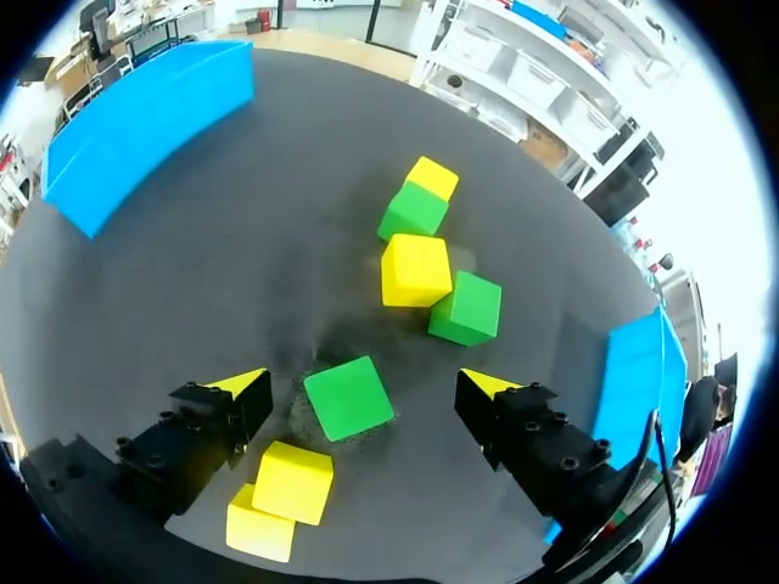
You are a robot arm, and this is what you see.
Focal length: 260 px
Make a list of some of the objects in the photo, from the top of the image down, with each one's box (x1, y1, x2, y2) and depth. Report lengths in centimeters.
- white plastic bin: [422, 83, 477, 113]; 103.8 cm
- white plastic bin: [477, 97, 528, 142]; 99.6 cm
- cardboard box: [520, 120, 568, 173]; 109.0 cm
- yellow cube: [407, 157, 459, 202]; 15.0 cm
- green cube: [377, 182, 448, 241]; 13.6 cm
- yellow cube: [381, 234, 453, 307]; 12.1 cm
- green cube: [428, 271, 501, 347]; 11.8 cm
- green cube: [303, 356, 394, 442]; 9.2 cm
- yellow cube: [463, 369, 522, 399]; 8.9 cm
- yellow cube: [252, 442, 334, 526]; 7.3 cm

